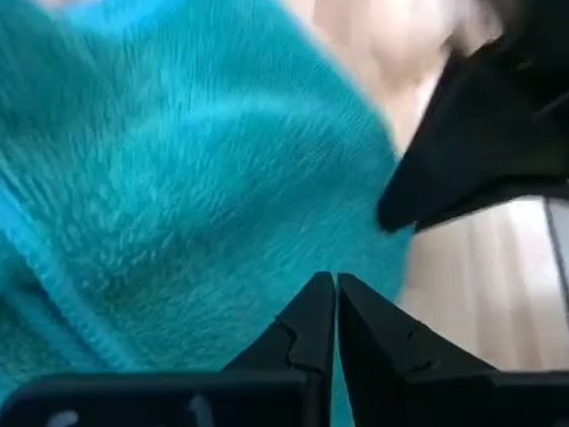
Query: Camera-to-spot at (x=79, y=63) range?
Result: 0.12 m.
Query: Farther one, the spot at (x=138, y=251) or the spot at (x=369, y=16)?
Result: The spot at (x=369, y=16).
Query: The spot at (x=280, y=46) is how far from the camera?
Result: 0.17 m.
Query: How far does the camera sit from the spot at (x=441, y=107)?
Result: 0.15 m.
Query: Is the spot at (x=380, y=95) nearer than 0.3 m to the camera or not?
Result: Yes.
